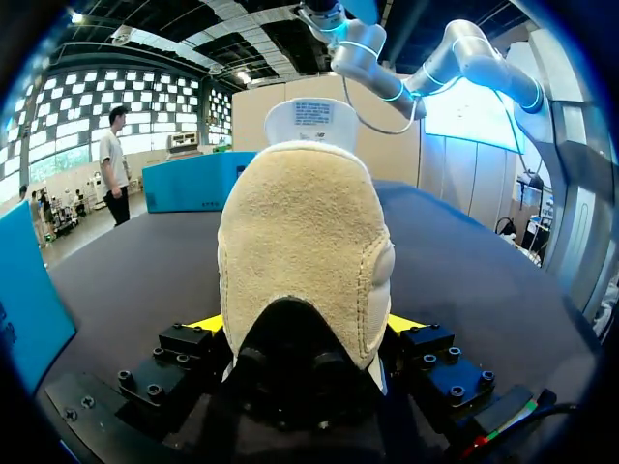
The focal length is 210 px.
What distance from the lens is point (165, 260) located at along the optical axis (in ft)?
0.778

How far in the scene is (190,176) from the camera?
428 mm

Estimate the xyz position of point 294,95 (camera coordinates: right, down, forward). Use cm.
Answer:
(-15.9, -171.4, 204.3)

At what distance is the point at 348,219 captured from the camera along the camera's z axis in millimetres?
69

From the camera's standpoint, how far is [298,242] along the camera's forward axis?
0.069 m

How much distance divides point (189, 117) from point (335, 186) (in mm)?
7113

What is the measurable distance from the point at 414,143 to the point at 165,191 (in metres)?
2.206

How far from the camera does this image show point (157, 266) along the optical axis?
222 millimetres

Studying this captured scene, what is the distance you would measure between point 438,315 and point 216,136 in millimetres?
6910

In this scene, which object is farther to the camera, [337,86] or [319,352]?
[337,86]

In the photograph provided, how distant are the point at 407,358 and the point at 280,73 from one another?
6.888 m

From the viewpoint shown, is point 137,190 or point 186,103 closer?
point 137,190

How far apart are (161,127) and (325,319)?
262.59 inches

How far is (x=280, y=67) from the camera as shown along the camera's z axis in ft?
14.682

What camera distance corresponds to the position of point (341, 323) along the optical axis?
0.067m

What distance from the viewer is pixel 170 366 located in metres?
0.053

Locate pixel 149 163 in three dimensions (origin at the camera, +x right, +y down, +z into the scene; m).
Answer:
(-4.272, -1.972, 4.035)

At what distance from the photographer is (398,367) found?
2.86 inches

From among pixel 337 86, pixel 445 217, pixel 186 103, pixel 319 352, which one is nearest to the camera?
pixel 319 352

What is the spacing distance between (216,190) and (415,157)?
2.098 metres

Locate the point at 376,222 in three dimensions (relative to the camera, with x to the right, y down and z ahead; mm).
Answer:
(25, -5, 72)

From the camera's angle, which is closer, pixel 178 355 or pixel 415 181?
pixel 178 355

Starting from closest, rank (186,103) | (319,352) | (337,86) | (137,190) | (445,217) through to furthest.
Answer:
(319,352) < (445,217) < (337,86) < (137,190) < (186,103)
